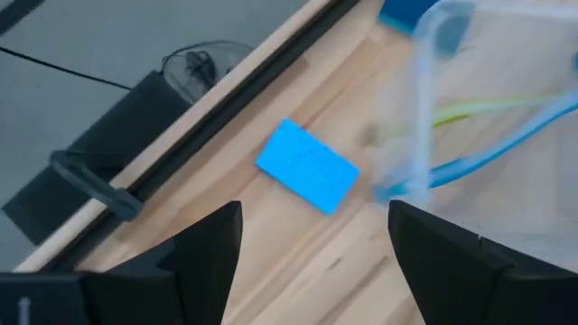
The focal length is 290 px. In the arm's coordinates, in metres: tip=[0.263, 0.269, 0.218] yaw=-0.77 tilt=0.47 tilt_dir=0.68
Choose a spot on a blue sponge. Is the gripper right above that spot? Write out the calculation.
Blue sponge: at (298, 161)
Going straight down, the gripper lands at: (289, 205)
Gap right in the picture ≈ 0.009 m
Gap up in the picture ≈ 0.049 m
Picture right, in the arm's axes = (cos(yaw), sin(yaw)) = (cos(-0.77), sin(-0.77)) = (0.718, -0.696)
Picture up, in the arm's axes = (-sin(yaw), cos(yaw)) = (0.696, 0.718)
Move = gap right * picture right + gap up * picture up = 0.009 * (0.718, -0.696) + 0.049 * (0.696, 0.718) = (0.041, 0.029) m
Target = tip + move = (0.263, 0.269) + (0.041, 0.029) = (0.304, 0.298) m
Length of the move = sqrt(0.041^2 + 0.029^2) = 0.050 m
Lined up (within 0.02 m)? 0.050 >= 0.02, so no
